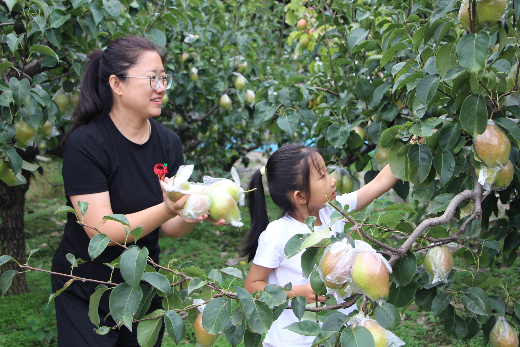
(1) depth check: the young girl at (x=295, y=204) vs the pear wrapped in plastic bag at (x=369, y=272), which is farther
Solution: The young girl is deeper.
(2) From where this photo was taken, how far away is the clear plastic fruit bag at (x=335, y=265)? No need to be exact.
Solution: The clear plastic fruit bag at (x=335, y=265) sits about 1.2 m away.
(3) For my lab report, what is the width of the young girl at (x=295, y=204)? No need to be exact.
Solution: About 0.3 m.
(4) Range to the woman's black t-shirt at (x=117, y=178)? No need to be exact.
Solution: Depth: 1.7 m.
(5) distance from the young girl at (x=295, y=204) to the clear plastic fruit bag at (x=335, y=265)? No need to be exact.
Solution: 0.6 m
